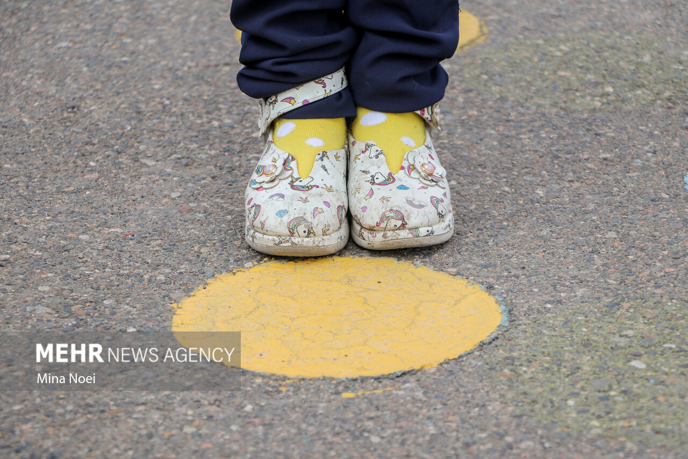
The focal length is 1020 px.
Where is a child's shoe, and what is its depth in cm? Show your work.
Position in the image: (398, 189)
Endpoints: (383, 113), (408, 247)
Size in pixels = √((408 − 383)² + (247 − 113)²) = 136 px
Physical size ≈ 9.8 cm
Depth = focal length × physical size / size in pixels = 1020 × 9.8 / 136 = 73.5 cm
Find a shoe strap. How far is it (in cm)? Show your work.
Position in the image: (299, 97)
Endpoints: (258, 120), (344, 75)
Size in pixels = √((344 − 258)² + (120 − 75)²) = 97 px
Physical size ≈ 7.1 cm
Depth = focal length × physical size / size in pixels = 1020 × 7.1 / 97 = 74.7 cm
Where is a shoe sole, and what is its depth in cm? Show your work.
Position in the image: (299, 249)
Endpoints: (250, 246), (348, 240)
Size in pixels = √((348 − 250)² + (246 − 240)²) = 98 px
Physical size ≈ 6.9 cm
Depth = focal length × physical size / size in pixels = 1020 × 6.9 / 98 = 71.8 cm
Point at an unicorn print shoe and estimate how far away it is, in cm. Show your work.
Position in the image: (296, 204)
Endpoints: (279, 253), (321, 152)
Size in pixels = √((321 − 279)² + (253 − 152)²) = 109 px
Physical size ≈ 7.8 cm
Depth = focal length × physical size / size in pixels = 1020 × 7.8 / 109 = 73.0 cm
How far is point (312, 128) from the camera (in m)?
0.74
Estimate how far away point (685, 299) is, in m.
0.66
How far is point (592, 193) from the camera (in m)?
0.80
